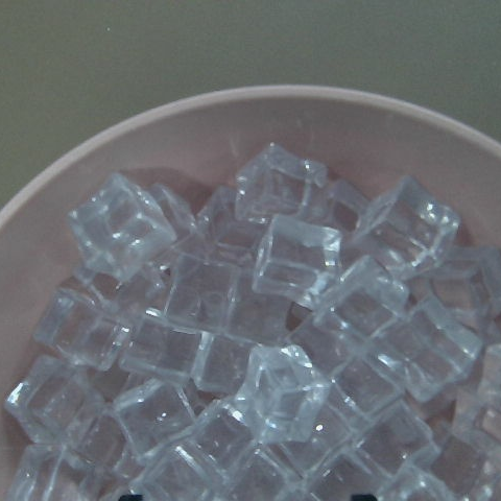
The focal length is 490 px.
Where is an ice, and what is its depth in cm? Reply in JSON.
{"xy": [299, 253], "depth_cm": 16.3}
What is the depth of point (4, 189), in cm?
22.9
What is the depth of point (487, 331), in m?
0.15
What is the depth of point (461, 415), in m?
0.15
